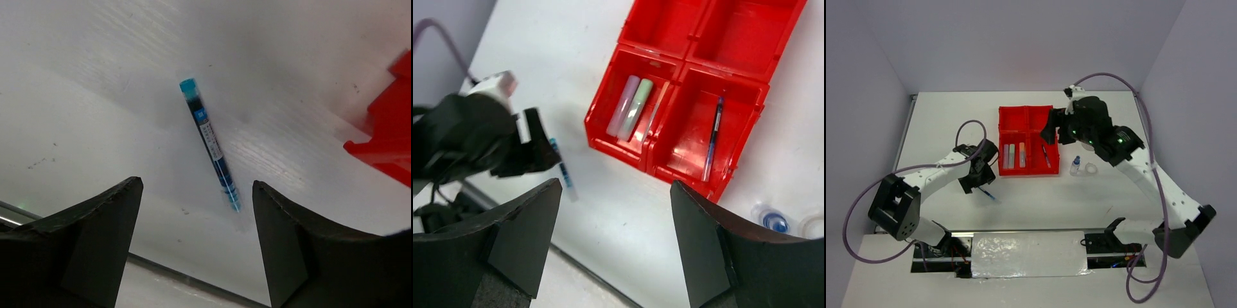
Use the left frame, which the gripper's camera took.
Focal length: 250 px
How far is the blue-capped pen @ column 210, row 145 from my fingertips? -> 42 millimeters
